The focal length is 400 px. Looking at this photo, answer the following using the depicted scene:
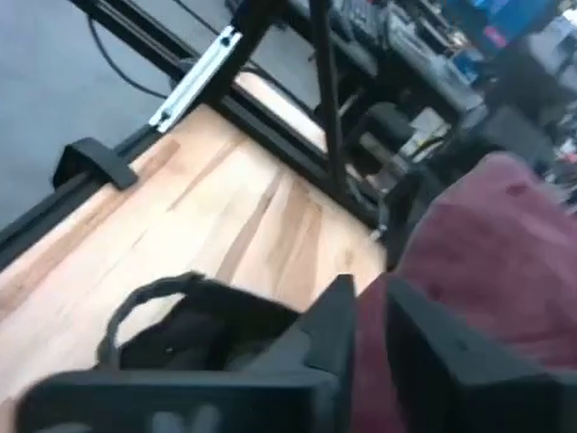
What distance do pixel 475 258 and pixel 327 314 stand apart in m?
0.106

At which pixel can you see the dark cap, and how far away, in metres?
(199, 336), 0.294 metres

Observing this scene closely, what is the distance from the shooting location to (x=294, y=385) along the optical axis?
1.37 inches

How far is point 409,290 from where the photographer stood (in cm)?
9.0

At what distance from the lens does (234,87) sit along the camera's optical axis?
1.917 feet

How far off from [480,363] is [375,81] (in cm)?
101.9

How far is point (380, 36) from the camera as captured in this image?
1011mm

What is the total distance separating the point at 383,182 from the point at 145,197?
22.3 centimetres

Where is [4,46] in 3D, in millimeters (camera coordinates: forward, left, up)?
(1555, 1025, 618)

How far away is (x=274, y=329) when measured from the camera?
312mm

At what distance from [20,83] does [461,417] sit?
5.888 feet

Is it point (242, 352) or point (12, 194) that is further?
point (12, 194)

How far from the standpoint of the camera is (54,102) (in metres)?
1.524

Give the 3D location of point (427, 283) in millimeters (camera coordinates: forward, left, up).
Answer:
(162, -58, -28)

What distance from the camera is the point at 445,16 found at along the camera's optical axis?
1.173 m

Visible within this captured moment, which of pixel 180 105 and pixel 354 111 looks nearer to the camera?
pixel 180 105

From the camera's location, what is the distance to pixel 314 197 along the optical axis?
56.9cm

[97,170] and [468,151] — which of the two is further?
[97,170]
